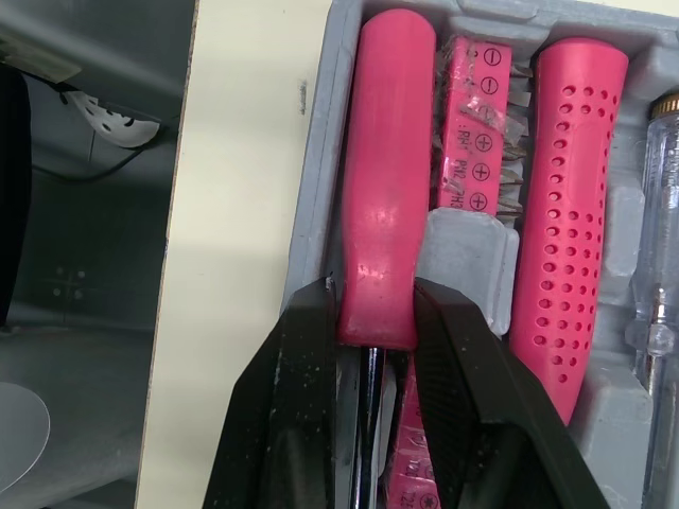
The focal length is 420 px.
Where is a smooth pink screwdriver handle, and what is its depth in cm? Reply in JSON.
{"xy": [385, 200], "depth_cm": 9.5}
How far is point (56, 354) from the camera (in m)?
0.217
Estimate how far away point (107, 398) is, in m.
0.231
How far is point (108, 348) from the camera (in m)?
0.248
